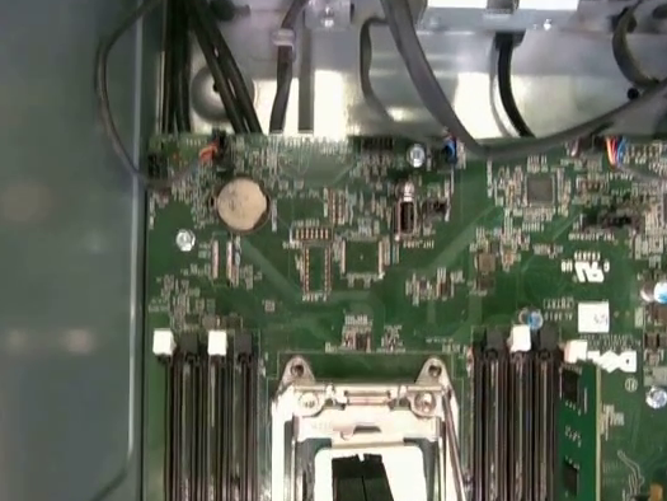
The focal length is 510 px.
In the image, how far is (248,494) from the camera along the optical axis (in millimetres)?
198

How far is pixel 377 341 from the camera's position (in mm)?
205

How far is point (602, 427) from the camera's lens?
0.669 feet

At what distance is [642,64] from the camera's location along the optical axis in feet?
0.755

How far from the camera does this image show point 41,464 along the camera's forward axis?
133 millimetres

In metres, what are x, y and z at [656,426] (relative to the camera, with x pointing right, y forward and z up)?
(0.134, 0.204, -0.073)

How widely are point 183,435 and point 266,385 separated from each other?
39 millimetres

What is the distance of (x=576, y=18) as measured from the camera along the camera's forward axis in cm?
23.0

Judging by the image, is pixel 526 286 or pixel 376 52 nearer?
pixel 526 286

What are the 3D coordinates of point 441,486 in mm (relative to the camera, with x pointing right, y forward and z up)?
(44, 199, -95)

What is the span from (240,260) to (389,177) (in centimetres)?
7.0

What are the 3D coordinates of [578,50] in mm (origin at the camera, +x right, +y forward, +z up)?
(110, 229, 90)

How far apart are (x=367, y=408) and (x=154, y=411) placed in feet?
0.281

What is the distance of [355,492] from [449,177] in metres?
0.132

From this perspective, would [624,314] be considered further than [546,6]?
Yes

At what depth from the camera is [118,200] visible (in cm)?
18.6

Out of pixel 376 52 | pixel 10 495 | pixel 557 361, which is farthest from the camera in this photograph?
pixel 376 52

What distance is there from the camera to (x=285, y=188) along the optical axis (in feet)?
0.685

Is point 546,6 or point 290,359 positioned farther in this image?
point 290,359

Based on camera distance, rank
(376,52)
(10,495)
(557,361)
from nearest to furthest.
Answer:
(10,495)
(557,361)
(376,52)

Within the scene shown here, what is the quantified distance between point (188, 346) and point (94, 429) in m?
0.041

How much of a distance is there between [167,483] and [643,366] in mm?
200

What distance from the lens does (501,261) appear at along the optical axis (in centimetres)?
20.8
